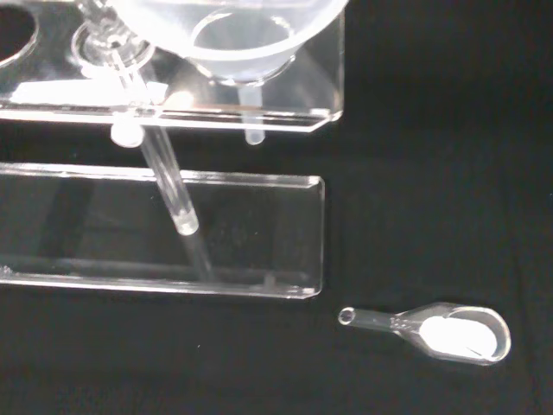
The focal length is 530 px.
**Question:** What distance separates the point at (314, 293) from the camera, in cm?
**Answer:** approximately 36.7 cm

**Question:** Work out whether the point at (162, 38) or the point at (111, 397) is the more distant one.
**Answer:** the point at (111, 397)

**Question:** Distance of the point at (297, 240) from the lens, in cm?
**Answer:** approximately 38.6 cm

